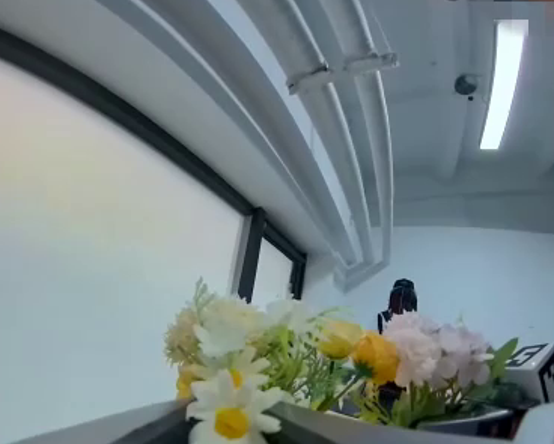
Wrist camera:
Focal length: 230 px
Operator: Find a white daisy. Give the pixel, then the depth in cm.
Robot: (x=229, y=428), 6.3 cm
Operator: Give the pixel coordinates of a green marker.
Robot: Not in view
